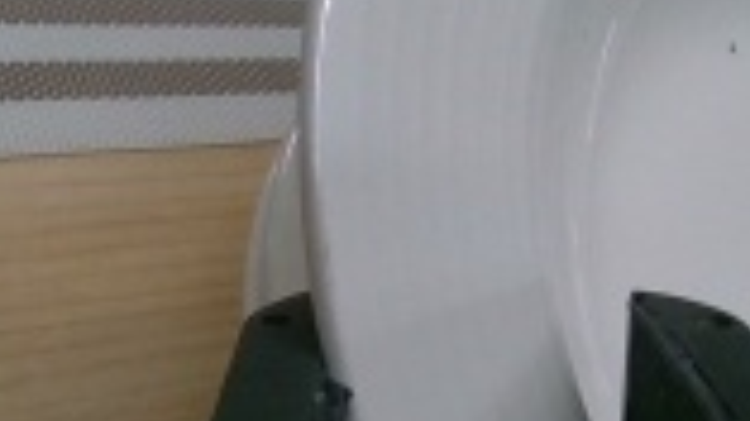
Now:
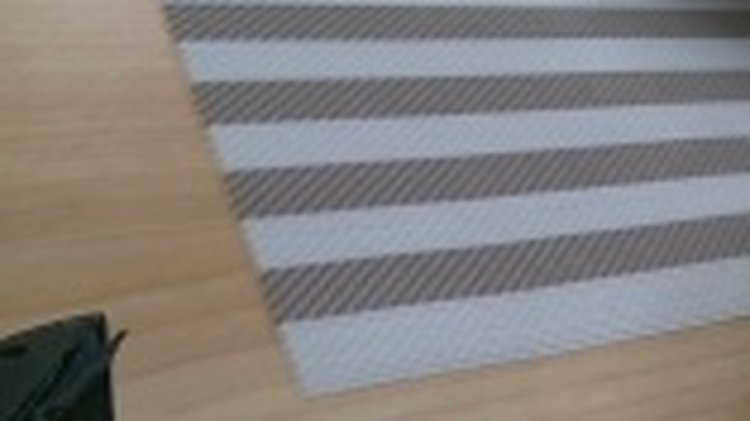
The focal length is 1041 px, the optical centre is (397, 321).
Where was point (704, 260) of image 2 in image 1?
[220, 95]
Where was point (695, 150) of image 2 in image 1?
[244, 6]
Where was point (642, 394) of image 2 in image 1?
[100, 199]
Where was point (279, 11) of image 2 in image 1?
out of view
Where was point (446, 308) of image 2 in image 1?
out of view
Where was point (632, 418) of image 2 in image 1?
[80, 219]
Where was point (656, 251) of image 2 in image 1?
[165, 83]
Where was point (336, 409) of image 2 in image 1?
out of view
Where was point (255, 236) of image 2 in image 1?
out of view
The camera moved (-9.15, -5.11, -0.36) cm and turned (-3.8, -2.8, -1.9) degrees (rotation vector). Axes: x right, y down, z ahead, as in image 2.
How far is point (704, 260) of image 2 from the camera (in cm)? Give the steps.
Match in image 1: (220, 95)
Lens distortion: small
Without the rotation = (220, 95) rotated by (3.8, 2.8, 1.9) degrees = (278, 18)
Parallax in x = 278 - 704 = -426 px
Pixels from centre = 278 - 397 = -119 px
Depth = (focal length * move right - pixels from centre * move ahead) / parallax = (1041 * (-9.15) - (-119) * (-0.36)) / (-426) = (-9525.15 - 42.84) / (-426) = -9567.99 / (-426) = 22.5 cm
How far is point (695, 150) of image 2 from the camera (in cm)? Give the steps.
Match in image 1: (244, 6)
Lens distortion: small
Without the rotation = (244, 6) rotated by (3.8, 2.8, 1.9) degrees = (305, -73)
Parallax in x = 305 - 695 = -390 px
Pixels from centre = 305 - 397 = -92 px
Depth = (focal length * move right - pixels from centre * move ahead) / parallax = (1041 * (-9.15) - (-92) * (-0.36)) / (-390) = (-9525.15 - 33.12) / (-390) = -9558.27 / (-390) = 24.5 cm
